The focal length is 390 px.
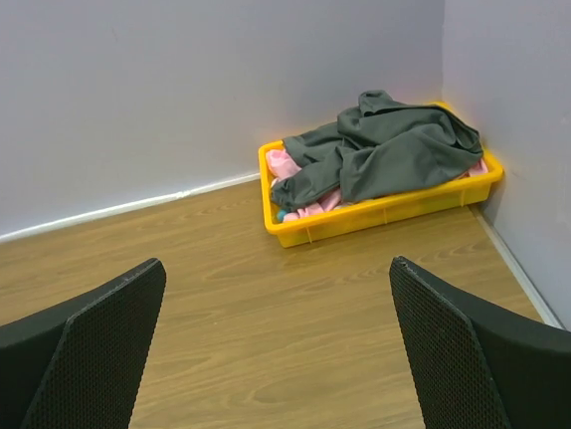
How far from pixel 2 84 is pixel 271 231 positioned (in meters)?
0.532

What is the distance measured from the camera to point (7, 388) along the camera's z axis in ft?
0.226

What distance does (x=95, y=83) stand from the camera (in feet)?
2.241

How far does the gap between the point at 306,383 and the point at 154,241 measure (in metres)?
0.414

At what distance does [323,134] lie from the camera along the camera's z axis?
687 millimetres

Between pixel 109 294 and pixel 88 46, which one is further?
pixel 88 46

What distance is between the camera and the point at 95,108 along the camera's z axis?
2.342 feet

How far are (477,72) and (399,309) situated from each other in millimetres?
580

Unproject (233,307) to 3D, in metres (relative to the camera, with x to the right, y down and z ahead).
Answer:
(-0.079, 0.140, 0.590)

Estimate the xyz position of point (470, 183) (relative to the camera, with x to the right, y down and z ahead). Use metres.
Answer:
(0.278, -0.046, 0.582)

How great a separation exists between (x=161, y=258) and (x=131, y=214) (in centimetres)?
17.6

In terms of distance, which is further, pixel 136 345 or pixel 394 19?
pixel 394 19

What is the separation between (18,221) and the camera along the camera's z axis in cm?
87.0

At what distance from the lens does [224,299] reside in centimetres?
60.5

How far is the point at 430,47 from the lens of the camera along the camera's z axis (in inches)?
27.06

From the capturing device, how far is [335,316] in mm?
539

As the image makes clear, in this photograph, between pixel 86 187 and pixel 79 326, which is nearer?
pixel 79 326

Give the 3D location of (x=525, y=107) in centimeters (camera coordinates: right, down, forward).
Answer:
(30.8, -13.8, 49.3)

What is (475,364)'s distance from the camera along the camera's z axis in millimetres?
80

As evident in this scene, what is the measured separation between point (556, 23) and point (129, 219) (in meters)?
0.766

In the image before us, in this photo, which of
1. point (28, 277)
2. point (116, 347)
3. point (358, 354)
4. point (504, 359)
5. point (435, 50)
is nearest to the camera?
point (504, 359)

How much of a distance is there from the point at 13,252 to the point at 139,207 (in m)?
0.283

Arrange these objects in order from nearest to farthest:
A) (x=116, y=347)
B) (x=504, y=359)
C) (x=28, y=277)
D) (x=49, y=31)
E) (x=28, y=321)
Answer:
1. (x=504, y=359)
2. (x=28, y=321)
3. (x=116, y=347)
4. (x=49, y=31)
5. (x=28, y=277)
